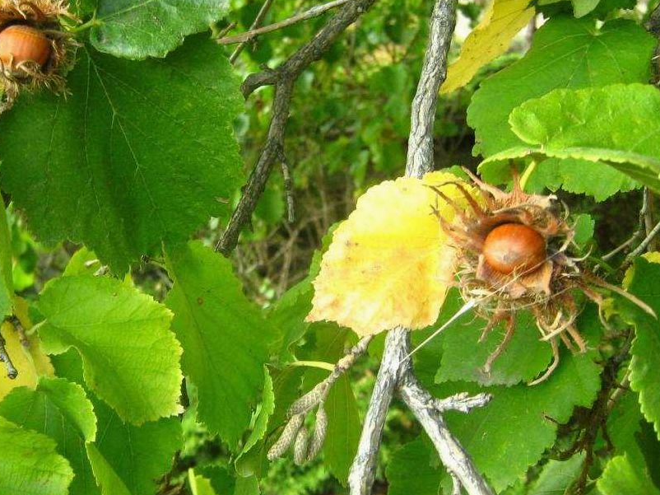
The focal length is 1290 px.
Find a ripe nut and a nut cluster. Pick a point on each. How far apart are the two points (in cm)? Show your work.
Ripe nut: pixel (514, 249), depth ~ 30.4 cm
Nut cluster: pixel (520, 263), depth ~ 30.4 cm
Offset across the image ~ 0.4 cm
Depth offset = 30.4 - 30.4 = 0.0 cm
Distance = sqrt(offset across the image**2 + depth offset**2) = sqrt(0.4**2 + 0.0**2) = 0.4 cm
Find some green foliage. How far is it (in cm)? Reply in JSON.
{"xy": [126, 151], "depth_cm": 36.9}
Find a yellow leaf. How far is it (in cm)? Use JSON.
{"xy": [389, 259], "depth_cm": 32.5}
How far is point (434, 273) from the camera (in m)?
0.322
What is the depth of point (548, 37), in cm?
43.2
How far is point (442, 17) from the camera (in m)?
0.412
